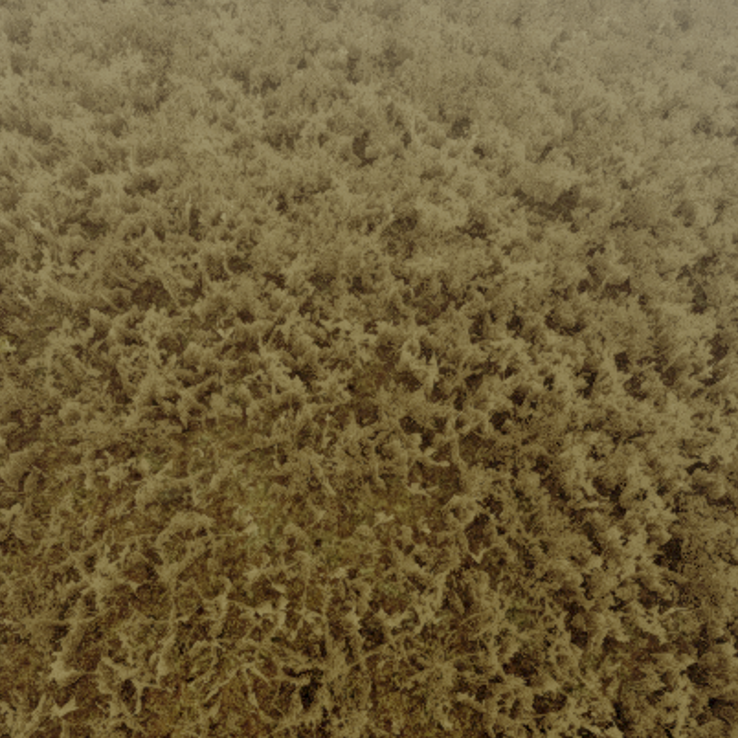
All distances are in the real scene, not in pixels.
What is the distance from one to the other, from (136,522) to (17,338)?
2.18 metres

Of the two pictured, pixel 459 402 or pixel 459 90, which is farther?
pixel 459 90

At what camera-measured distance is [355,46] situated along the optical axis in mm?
8117

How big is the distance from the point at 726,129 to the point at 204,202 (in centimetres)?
851

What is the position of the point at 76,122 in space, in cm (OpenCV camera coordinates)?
(-340, -291, 680)

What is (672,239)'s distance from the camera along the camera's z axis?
7.69 m

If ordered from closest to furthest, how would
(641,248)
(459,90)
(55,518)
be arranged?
(55,518)
(641,248)
(459,90)

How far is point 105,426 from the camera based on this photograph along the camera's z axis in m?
5.33

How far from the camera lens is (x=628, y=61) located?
8918 mm

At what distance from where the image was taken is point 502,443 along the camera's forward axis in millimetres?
6046

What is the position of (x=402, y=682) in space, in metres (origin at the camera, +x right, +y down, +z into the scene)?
(0.30, 2.55, 5.19)

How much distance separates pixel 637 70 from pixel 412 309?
619cm

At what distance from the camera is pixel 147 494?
214 inches

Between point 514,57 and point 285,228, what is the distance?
204 inches

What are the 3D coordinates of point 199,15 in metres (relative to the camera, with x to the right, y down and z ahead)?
(-2.28, -4.78, 7.59)

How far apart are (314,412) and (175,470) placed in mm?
1387

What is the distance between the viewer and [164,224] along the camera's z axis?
6446 millimetres

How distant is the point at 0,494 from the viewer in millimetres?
5418

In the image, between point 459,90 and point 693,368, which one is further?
point 459,90

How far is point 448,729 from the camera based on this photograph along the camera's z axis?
5315mm

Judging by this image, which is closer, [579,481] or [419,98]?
[579,481]

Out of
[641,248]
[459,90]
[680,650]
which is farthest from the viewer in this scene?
[459,90]

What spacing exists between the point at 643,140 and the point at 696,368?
3.24 meters
